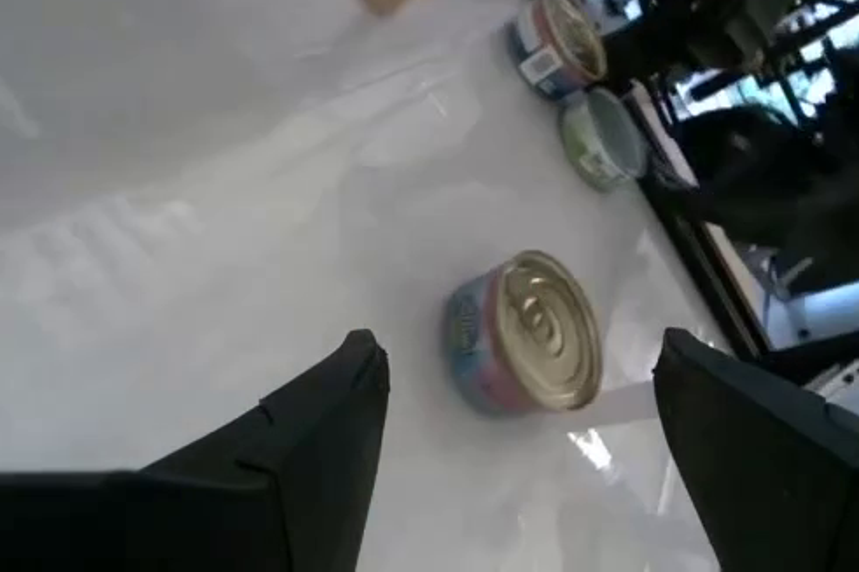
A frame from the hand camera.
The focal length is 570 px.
Q1. Would the gold-lidded tin at pixel 522,327 go between two walls 4.4 centimeters apart? Return a boolean.
A1. false

Q2. Say the depth of the gold-lidded tin at pixel 522,327. Measure in centimeters.
A2. 27.6

